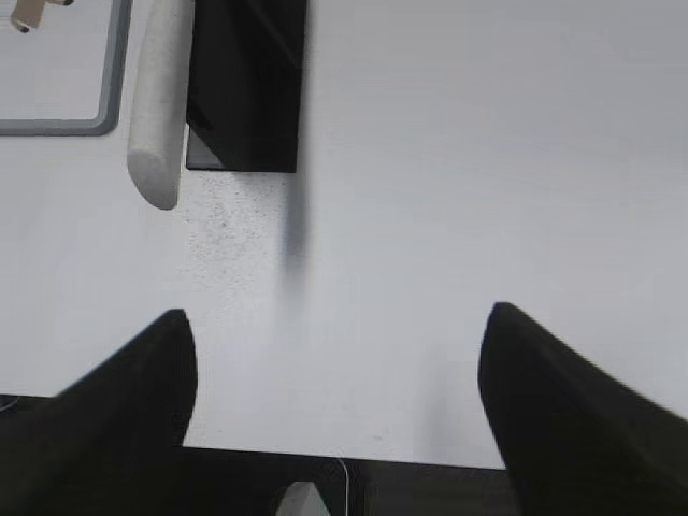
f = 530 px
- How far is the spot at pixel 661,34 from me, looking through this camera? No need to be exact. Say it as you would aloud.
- thirty-seven centimetres
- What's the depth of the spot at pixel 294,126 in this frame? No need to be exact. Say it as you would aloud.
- thirty-seven centimetres
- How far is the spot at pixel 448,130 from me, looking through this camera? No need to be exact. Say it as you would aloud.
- thirty-seven centimetres
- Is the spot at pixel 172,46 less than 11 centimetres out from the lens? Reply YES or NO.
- NO
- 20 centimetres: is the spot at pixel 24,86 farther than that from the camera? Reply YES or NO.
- YES
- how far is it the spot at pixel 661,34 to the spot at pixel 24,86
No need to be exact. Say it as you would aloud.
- forty-six centimetres
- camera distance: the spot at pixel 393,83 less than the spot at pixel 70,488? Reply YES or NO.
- NO
